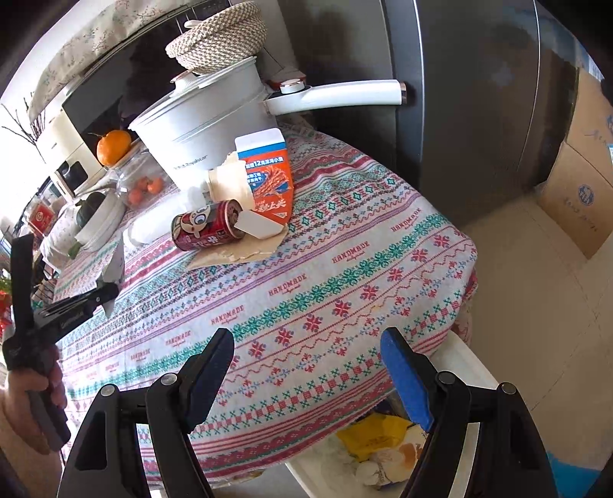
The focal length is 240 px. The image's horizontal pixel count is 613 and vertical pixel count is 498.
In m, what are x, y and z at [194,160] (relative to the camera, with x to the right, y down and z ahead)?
(-0.161, -0.154, 0.281)

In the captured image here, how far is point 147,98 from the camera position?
1.073 ft

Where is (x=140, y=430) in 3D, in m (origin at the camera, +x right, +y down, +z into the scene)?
(-0.192, 0.184, 0.170)

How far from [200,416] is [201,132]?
31.4cm

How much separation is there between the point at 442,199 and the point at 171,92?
59.1 centimetres

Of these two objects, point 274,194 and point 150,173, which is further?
point 150,173

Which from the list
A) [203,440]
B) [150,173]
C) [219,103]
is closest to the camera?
[203,440]

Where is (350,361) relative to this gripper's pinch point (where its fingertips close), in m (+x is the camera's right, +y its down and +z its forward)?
(0.032, 0.035, 0.042)

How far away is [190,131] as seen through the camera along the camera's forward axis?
24.3 centimetres

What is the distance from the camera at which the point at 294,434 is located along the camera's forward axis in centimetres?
17.0

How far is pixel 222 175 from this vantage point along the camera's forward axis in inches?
11.74

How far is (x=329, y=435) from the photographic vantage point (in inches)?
7.51

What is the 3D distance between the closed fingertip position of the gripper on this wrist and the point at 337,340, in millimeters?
64

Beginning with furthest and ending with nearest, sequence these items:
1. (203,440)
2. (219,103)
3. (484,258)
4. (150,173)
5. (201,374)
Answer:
(484,258)
(150,173)
(219,103)
(203,440)
(201,374)

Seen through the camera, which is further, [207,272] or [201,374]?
[207,272]

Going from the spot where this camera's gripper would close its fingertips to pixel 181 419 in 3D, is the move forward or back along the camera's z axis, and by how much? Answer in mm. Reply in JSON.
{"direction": "back", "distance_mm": 73}

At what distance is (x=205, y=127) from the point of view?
0.247 metres

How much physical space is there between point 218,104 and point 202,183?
0.122 m

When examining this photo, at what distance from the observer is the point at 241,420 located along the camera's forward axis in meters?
0.167

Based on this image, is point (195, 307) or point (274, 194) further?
point (274, 194)

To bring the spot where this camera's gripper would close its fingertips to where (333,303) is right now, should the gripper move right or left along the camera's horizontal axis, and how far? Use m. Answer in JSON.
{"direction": "right", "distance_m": 0.022}

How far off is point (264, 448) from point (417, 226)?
0.257 meters

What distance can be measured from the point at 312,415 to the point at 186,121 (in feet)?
1.163

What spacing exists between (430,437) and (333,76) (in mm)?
630

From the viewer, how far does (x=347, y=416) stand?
0.186 metres

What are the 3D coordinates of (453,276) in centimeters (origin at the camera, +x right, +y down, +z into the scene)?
(12.4, 0.6, 17.4)

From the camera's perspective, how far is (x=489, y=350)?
1.271 ft
